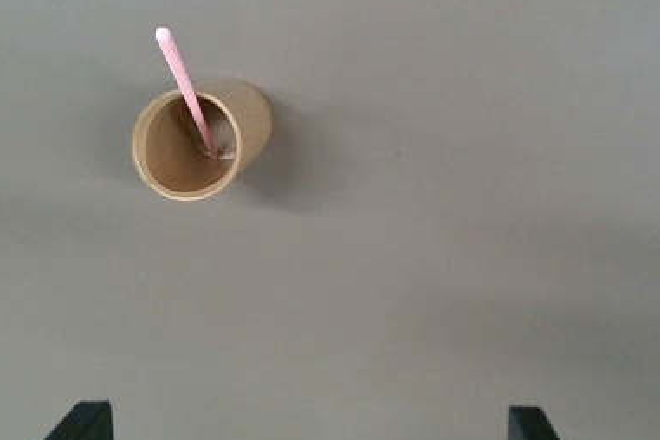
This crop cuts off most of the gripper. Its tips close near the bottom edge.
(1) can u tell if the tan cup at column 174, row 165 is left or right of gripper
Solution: Left
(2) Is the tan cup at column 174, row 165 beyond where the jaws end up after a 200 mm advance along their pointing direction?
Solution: Yes
